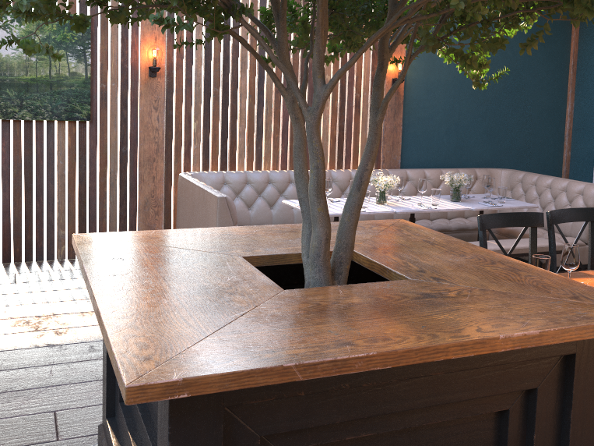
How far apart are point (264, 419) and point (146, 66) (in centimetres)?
537

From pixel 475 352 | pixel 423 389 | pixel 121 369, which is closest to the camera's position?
pixel 121 369

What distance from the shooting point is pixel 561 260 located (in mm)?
3481

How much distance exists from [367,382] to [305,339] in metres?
0.24

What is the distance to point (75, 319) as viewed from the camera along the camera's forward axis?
514 cm

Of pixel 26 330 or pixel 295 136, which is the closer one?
pixel 295 136

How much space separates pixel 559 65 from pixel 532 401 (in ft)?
23.9

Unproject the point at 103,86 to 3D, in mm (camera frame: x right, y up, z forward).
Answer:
(-1867, 1322, 6640)

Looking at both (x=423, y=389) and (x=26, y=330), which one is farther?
(x=26, y=330)

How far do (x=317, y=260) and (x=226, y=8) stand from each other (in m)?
1.00

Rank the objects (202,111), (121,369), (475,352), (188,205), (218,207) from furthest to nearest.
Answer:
(202,111) > (188,205) > (218,207) > (475,352) > (121,369)

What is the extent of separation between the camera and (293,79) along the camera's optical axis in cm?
276

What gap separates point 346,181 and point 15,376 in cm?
424

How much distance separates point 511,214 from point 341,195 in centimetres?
350

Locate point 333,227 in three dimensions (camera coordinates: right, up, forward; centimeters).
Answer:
(19, -2, 362)

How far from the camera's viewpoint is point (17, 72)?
20.6ft

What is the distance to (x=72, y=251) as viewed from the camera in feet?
22.4

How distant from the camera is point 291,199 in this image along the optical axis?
7272 mm

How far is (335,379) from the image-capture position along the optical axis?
79.4 inches

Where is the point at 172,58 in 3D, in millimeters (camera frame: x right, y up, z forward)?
(-1248, 1640, 6825)

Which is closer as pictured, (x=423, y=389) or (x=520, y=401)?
(x=423, y=389)

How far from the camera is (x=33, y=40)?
2812 millimetres

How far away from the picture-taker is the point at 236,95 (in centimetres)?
713
